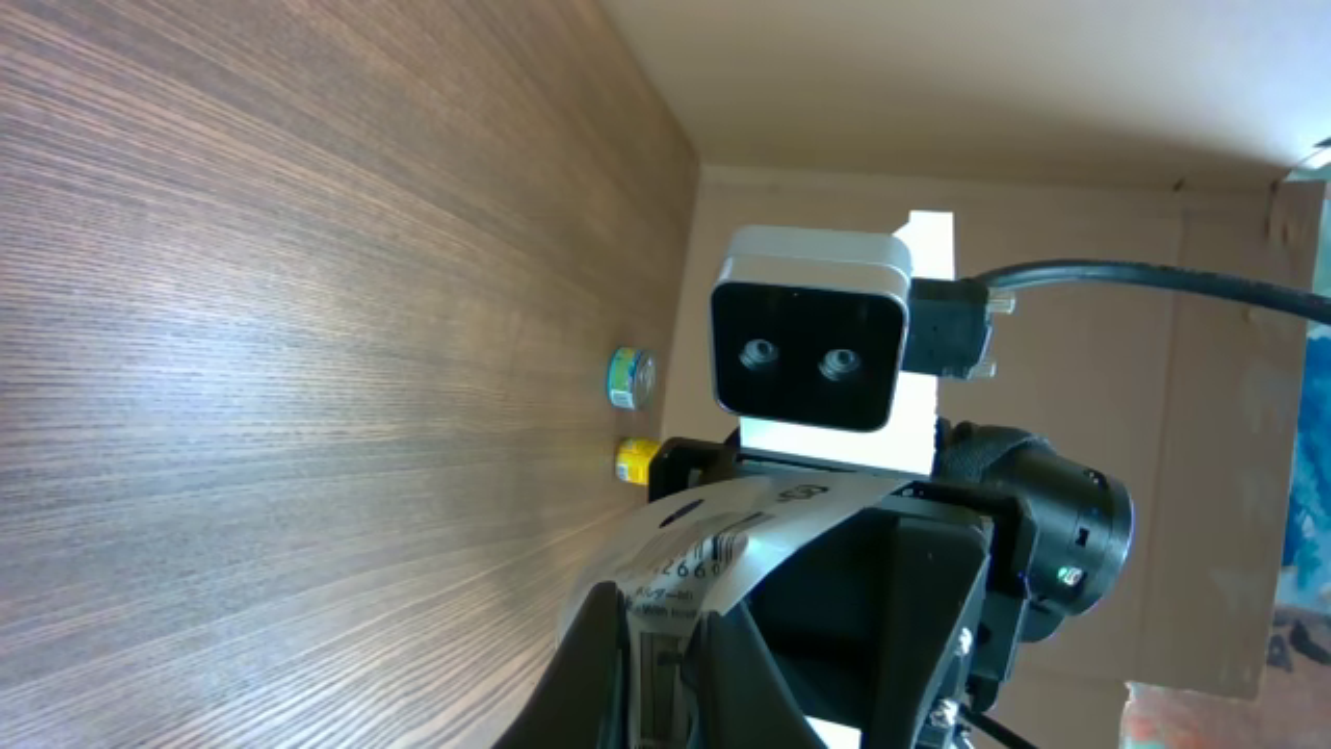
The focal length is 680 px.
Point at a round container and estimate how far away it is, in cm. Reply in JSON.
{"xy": [631, 377], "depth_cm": 75.0}
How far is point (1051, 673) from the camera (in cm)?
85.9
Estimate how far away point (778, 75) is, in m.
0.703
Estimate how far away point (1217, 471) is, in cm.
82.3
